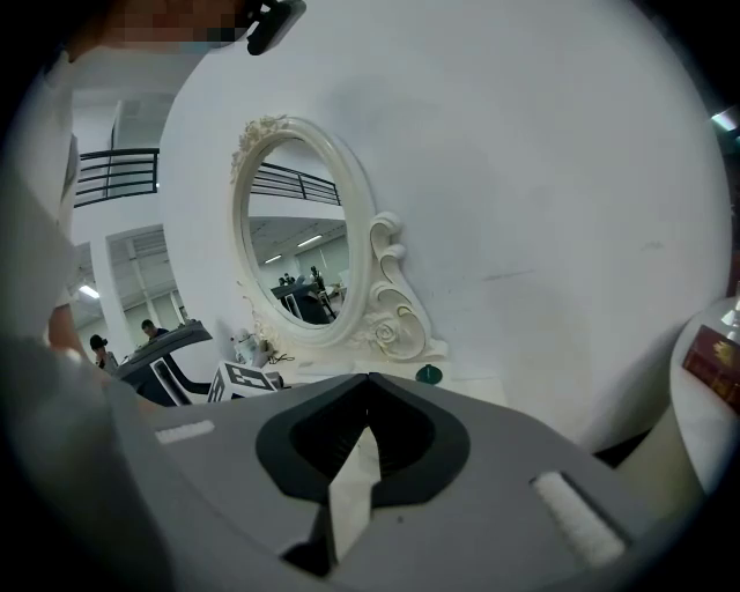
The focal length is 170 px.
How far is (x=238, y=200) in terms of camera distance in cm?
48.5

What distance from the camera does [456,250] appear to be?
312 millimetres

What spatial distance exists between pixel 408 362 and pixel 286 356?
1.504 feet

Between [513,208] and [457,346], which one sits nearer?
[513,208]

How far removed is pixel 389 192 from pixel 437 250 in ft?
0.49

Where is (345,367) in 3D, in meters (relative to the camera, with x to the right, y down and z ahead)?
(-0.062, 0.199, 0.427)

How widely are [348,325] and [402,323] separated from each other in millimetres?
135

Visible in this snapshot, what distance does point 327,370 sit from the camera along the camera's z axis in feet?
1.43

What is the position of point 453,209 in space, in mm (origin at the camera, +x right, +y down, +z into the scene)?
(155, -148, 286)

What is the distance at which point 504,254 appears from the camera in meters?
0.28

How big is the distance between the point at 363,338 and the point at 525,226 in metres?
0.42

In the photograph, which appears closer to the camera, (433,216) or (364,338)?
(433,216)

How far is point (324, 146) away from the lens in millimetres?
296

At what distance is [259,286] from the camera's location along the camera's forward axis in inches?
22.95

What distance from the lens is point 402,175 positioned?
0.965 ft

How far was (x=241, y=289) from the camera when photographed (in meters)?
0.60

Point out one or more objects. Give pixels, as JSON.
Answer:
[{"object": "ornate oval mirror", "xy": [297, 237]}]

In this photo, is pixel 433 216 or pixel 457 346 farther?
pixel 457 346
